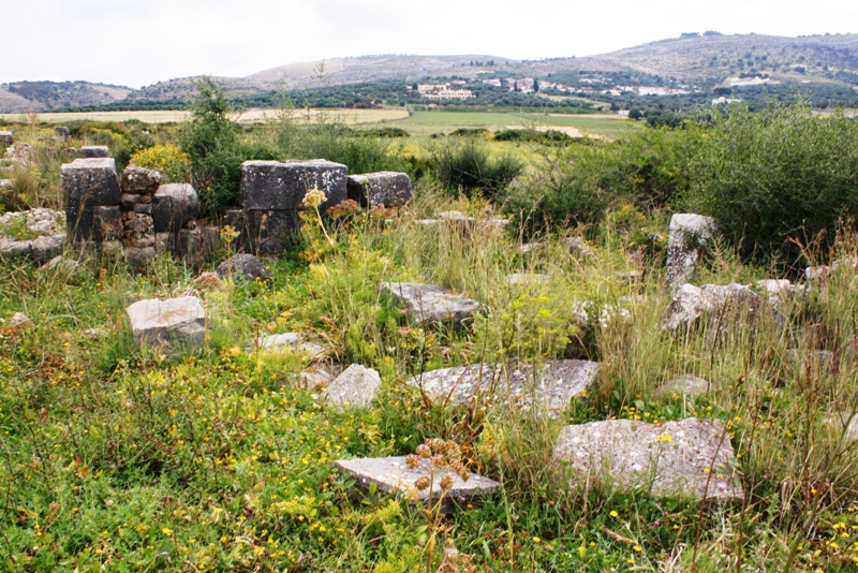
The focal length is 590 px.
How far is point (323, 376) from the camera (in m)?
4.605
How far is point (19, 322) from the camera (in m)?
4.777
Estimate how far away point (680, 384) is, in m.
3.957
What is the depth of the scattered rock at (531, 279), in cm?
503.9
